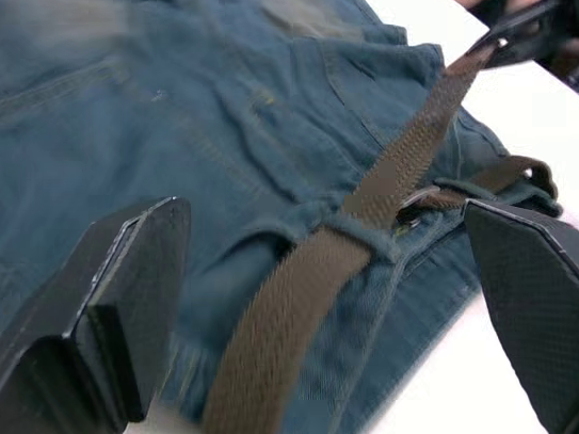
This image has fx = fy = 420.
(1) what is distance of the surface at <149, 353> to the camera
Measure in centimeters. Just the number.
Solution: 7.3
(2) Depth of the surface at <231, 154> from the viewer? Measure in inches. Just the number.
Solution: 11.3
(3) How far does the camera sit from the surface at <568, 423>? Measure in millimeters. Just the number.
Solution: 67
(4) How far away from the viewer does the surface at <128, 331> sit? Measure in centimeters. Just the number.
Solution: 6.4
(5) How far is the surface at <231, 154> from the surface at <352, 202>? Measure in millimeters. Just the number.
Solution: 90
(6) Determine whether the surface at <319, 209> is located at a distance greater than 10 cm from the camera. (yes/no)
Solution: yes
